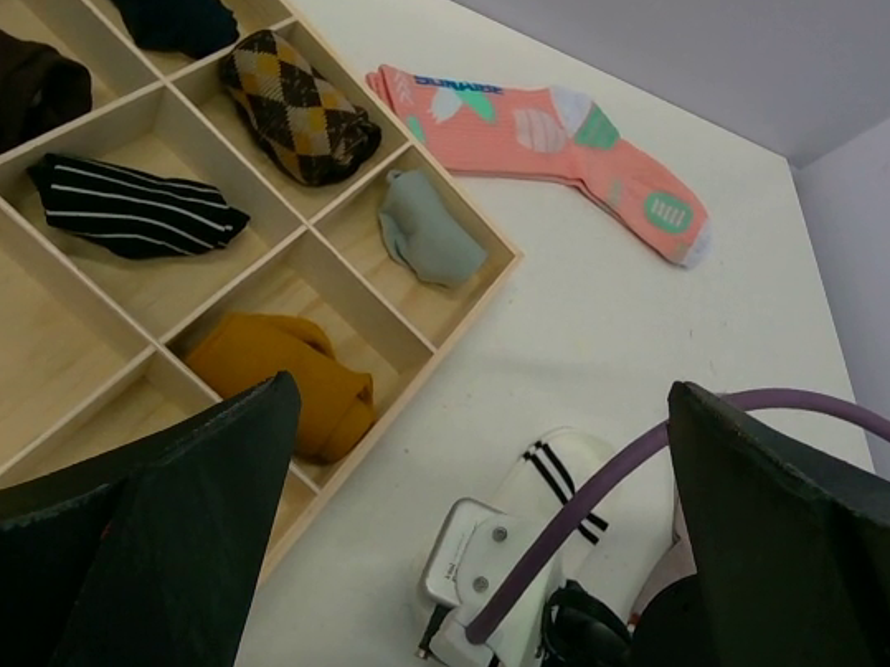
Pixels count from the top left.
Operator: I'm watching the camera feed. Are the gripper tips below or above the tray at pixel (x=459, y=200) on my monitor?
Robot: Below.
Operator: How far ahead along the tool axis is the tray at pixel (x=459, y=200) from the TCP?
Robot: Around 0.27 m.
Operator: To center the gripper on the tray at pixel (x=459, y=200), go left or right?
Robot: Left.
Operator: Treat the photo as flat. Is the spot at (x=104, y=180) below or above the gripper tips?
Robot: Above.
